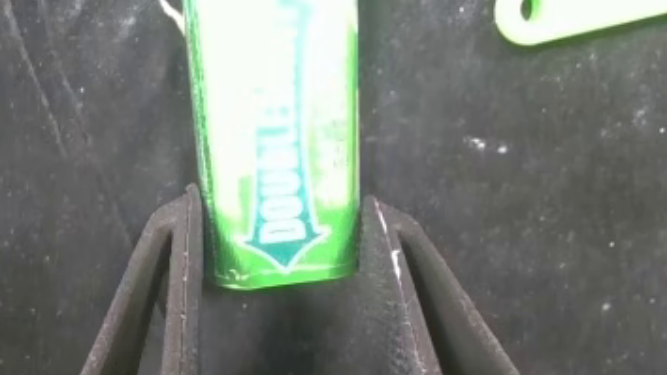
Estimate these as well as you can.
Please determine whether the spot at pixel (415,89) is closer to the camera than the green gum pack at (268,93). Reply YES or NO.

NO.

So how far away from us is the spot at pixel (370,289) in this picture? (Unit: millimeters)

Roughly 116 mm.

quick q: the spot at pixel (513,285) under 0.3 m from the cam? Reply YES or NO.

YES.

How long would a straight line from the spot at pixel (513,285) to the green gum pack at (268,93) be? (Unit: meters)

It's about 0.079 m.

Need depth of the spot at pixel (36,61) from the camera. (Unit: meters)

Maybe 0.111 m.

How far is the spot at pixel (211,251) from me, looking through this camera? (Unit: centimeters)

About 11.8 cm from the camera.

